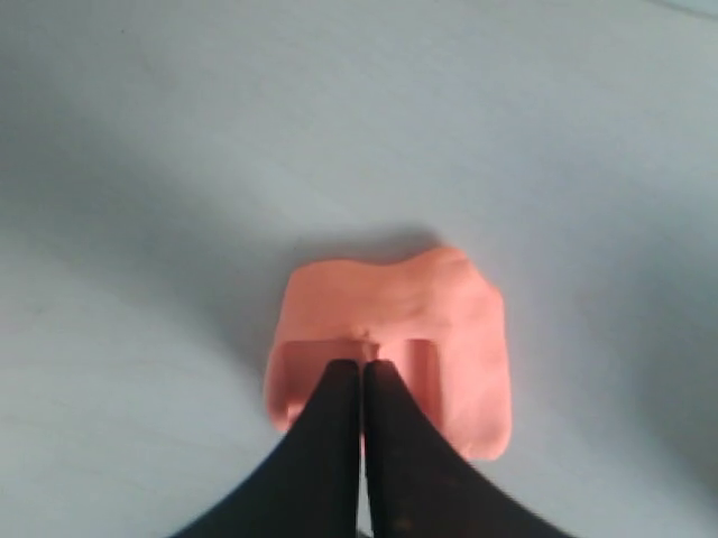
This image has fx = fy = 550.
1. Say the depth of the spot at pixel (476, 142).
Roughly 5.1 in.
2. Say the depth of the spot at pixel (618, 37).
Roughly 4.8 in.
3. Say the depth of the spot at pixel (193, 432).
Roughly 5.9 in.
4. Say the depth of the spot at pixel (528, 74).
Roughly 4.9 in.
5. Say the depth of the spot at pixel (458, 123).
Roughly 5.1 in.
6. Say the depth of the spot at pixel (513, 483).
Roughly 5.6 in.
